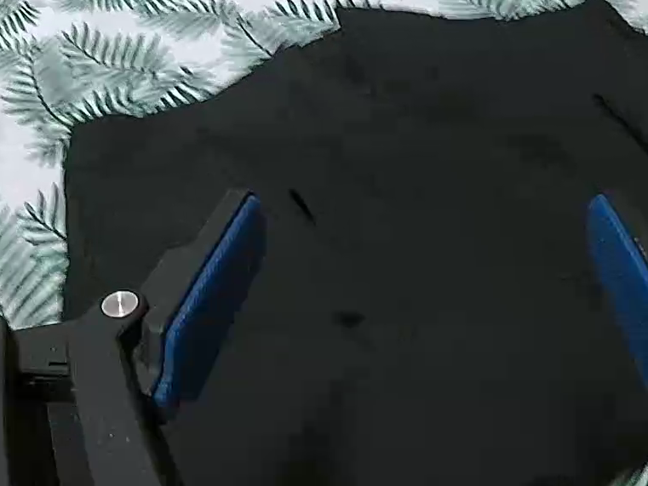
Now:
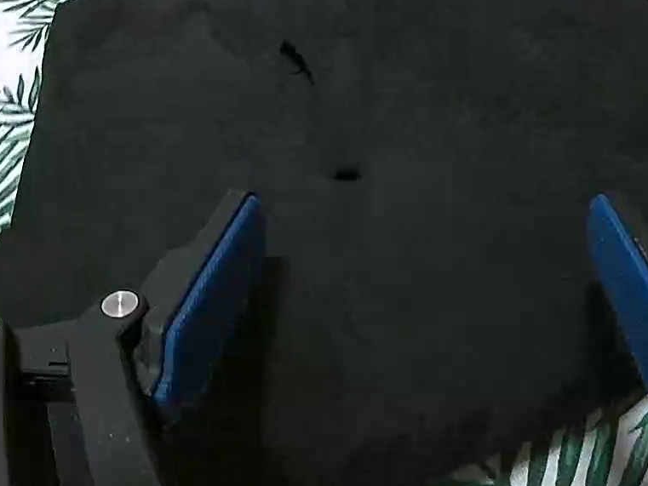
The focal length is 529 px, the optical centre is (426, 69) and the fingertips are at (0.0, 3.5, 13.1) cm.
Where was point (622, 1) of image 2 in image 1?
[602, 133]
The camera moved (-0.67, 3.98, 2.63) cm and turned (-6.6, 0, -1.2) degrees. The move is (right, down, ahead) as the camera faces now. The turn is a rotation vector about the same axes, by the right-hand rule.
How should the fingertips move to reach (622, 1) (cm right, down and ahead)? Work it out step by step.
In image 1: (602, 133)
Lens distortion: too large to triangulate
Depth by eye ≈ 29.6 cm
Right of the camera ≈ 11.6 cm
Down from the camera ≈ -4.0 cm
From the fingertips = (right, down, depth) - fingertips = (11.6, -4.0, 29.6) - (0.0, 3.5, 13.1) = (11.6, -7.5, 16.5) cm
If I closed now, would that point be between the fingertips? no
